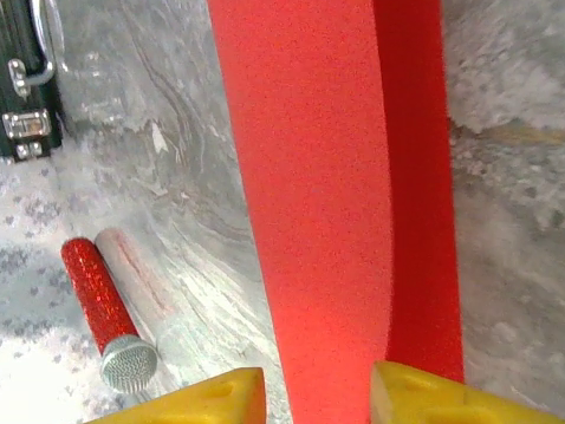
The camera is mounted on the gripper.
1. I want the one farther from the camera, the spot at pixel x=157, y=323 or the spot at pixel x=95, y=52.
spot at pixel x=157, y=323
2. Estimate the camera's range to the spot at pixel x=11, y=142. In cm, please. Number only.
48.4
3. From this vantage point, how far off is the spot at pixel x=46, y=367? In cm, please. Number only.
73.8
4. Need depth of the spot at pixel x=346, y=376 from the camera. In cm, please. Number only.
15.3
